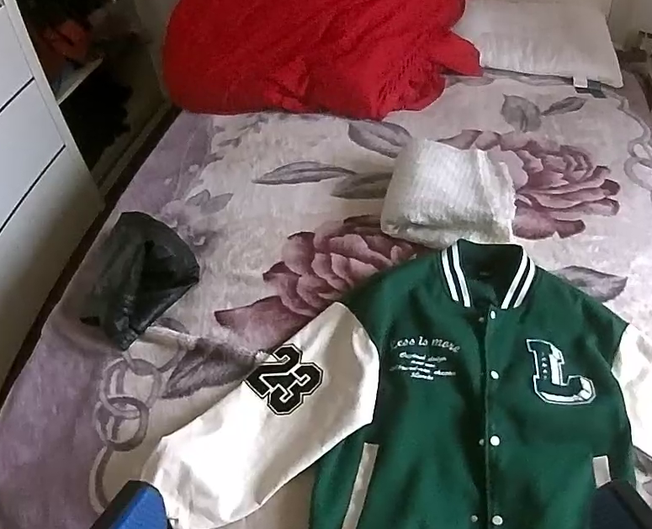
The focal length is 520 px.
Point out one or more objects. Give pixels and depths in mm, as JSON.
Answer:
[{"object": "bed", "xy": [237, 158], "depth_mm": 1162}, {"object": "open wardrobe", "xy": [69, 7], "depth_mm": 1551}]

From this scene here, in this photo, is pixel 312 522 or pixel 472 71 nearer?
pixel 312 522

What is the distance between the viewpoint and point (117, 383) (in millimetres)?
787

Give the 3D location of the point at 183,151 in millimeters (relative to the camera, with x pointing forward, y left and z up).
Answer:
(1227, 352, 283)

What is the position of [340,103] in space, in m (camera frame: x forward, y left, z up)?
(1.211, -0.029, 0.392)

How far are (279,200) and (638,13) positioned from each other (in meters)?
1.360

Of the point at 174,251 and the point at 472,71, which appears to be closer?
the point at 174,251

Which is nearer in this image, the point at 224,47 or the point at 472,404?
the point at 472,404

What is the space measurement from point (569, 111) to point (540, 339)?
770mm

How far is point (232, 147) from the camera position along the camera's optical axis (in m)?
1.198

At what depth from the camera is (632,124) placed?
3.827 feet

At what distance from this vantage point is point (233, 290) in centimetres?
89.8

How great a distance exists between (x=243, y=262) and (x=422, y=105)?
0.626 metres

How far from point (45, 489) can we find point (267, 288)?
51.8cm

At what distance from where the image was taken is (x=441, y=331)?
74.8 cm

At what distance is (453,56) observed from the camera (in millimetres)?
1284

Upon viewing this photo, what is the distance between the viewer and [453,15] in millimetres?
1326

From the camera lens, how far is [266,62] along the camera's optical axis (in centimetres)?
125.1
